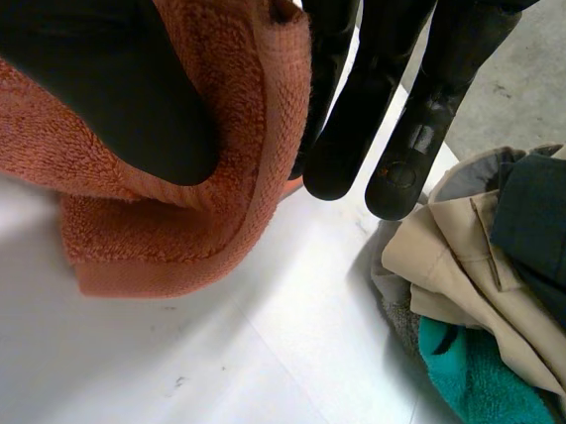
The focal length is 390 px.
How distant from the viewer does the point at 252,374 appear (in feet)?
0.665

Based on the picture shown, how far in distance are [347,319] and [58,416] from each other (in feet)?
0.596

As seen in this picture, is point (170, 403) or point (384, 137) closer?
point (170, 403)

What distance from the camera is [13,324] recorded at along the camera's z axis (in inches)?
5.74

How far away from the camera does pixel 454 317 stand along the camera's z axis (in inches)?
9.48

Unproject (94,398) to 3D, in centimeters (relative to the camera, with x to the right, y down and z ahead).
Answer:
(-7.5, 7.4, 15.2)

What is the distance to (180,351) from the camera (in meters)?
0.184

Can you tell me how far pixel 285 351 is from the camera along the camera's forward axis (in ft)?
0.735

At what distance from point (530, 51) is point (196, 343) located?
1.969 feet

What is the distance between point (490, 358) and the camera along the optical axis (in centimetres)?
23.0

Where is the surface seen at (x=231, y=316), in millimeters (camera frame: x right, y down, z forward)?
(-28, 57, 211)

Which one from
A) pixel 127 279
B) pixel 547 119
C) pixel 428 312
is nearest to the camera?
pixel 127 279

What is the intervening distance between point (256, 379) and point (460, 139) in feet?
1.863

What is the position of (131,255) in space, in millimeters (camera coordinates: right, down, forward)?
(-60, 17, 153)

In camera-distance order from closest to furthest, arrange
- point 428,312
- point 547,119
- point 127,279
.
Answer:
point 127,279 < point 428,312 < point 547,119

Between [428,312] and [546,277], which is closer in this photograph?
[546,277]

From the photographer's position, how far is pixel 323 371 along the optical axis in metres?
0.235

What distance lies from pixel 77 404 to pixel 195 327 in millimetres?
61

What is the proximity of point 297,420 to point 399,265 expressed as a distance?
0.109 m

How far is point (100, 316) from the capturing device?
0.551ft

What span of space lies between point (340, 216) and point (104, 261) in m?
0.209

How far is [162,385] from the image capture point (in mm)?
171
